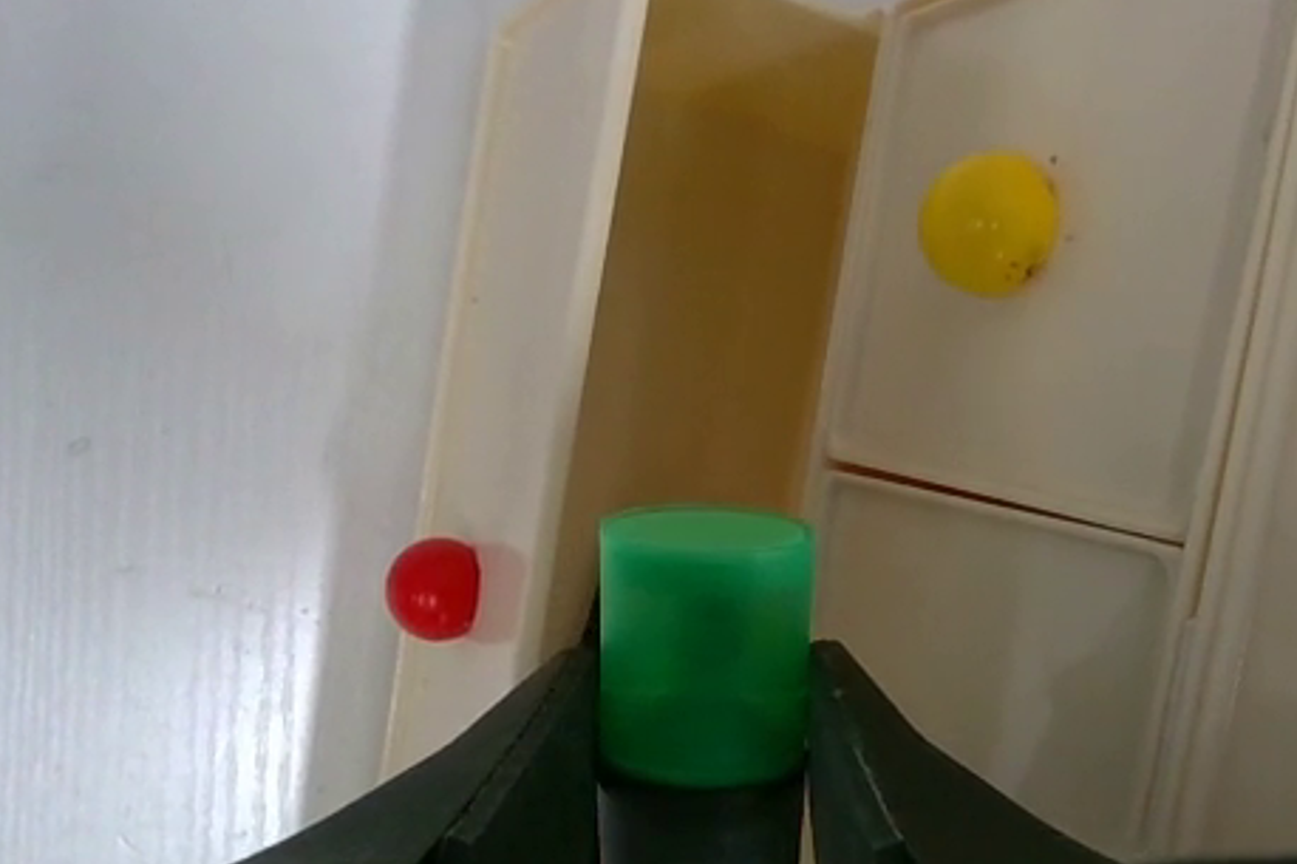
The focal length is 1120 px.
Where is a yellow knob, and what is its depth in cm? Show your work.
Position in the image: (989, 222)
Opposite edges: (989, 151), (989, 296)
Size in the image = 296 - 151 = 145 px
True size: about 1.9 cm
Distance = focal length * true size / size in the image = 1120 * 1.9 / 145 = 14.7 cm
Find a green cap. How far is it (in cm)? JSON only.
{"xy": [703, 647], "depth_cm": 12.8}
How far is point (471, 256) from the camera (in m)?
0.230
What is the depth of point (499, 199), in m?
0.213
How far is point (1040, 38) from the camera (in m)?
0.150
